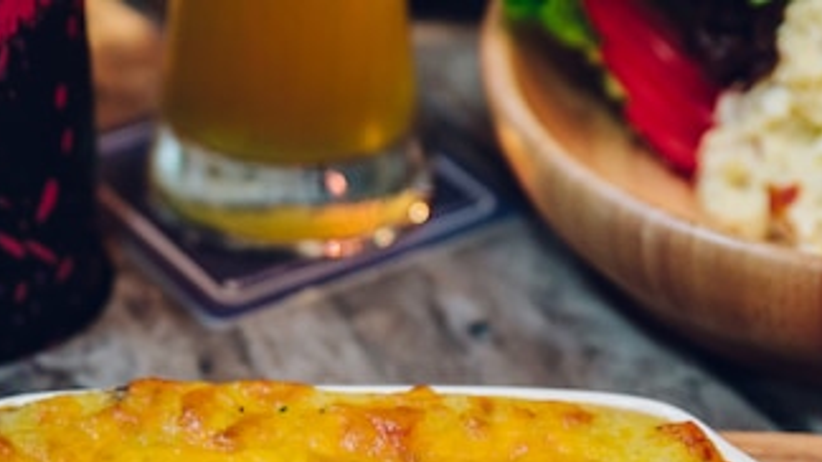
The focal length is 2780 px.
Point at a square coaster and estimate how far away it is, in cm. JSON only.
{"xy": [267, 270], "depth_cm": 75.9}
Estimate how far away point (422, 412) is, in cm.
61.7
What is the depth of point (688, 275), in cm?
68.0
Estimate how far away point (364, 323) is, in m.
0.745
